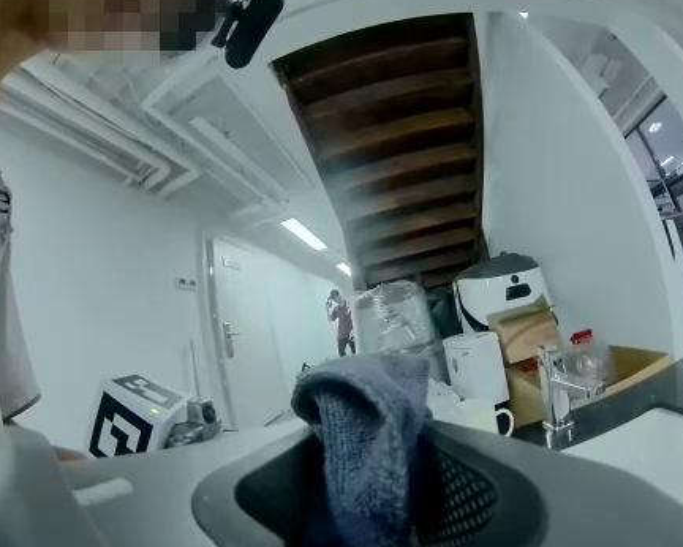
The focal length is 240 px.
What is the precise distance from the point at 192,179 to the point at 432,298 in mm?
2310

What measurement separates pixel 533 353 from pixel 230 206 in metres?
2.98

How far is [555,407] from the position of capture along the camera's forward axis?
0.984ft

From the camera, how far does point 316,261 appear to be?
4698 mm

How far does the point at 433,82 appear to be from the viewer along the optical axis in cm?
128.6

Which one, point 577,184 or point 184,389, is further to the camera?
point 184,389

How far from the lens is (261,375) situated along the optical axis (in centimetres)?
240.0

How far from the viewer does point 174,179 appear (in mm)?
1720

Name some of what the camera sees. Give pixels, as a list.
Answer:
- cloth [364, 441]

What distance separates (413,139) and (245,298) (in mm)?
2206

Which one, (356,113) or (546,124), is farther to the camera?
(356,113)

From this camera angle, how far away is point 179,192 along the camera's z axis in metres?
2.02

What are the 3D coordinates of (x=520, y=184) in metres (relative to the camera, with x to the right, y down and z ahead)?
(1.147, -0.622, 1.277)

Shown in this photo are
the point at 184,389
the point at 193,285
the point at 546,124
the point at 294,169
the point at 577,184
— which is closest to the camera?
the point at 577,184

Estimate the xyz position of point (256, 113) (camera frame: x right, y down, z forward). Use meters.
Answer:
(-0.589, -1.088, 1.473)

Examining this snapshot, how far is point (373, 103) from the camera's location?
4.654 feet

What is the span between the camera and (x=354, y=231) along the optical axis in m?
2.22

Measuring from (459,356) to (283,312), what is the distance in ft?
8.49
